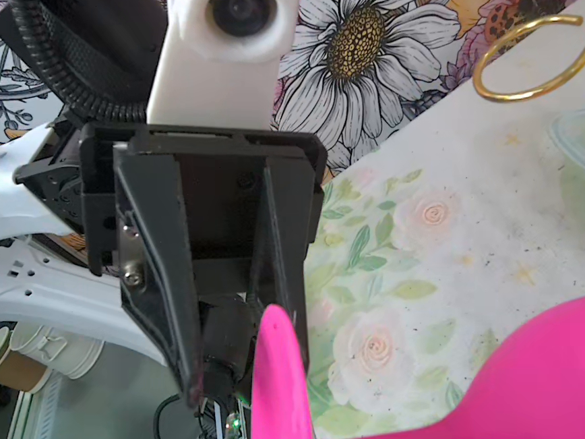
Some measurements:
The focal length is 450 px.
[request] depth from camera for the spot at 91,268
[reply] ~20.5 cm.
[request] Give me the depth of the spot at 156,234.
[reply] ~15.1 cm.
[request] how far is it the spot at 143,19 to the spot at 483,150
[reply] ~48.3 cm.
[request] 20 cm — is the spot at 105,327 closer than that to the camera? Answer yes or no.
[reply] No.
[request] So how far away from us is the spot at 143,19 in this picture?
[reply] ~21.9 cm.
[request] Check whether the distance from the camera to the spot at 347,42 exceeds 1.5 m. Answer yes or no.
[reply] No.
